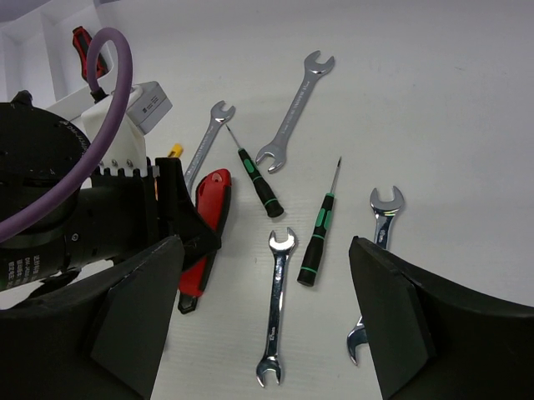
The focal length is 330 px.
For the fingers to line up with the red knife near 214,189, the hand should shift 57 mm left.
Centering the tool tip on the small silver wrench near 386,210 calls for a sideways translation of 120 mm right.
The z-distance from the camera to the red knife near 214,189 is 365 mm.
